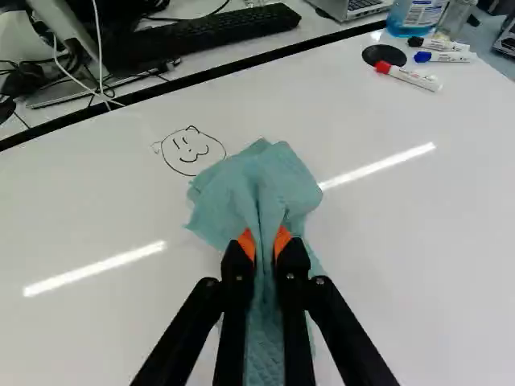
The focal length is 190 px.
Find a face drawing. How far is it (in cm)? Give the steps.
Location: (188, 150)
Edge pixels: (167, 163), (212, 136)
Span in pixels = √((212 - 167)² + (163 - 136)²) = 52 px
True span ≈ 8.6 cm
Distance = focal length · true span / span in pixels = 190 · 8.6 / 52 = 31.4 cm
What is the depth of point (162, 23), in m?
0.502
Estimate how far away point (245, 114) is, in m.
0.351
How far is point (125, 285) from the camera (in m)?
0.231
